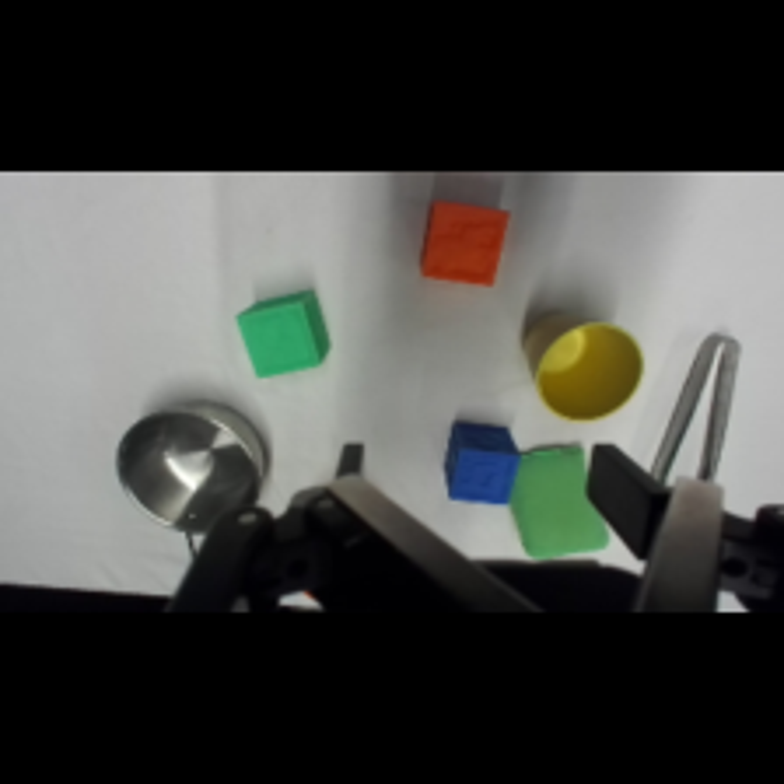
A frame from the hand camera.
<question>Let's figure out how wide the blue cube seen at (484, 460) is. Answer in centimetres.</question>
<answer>6.1</answer>
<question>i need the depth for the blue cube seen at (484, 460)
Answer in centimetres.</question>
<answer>38.7</answer>
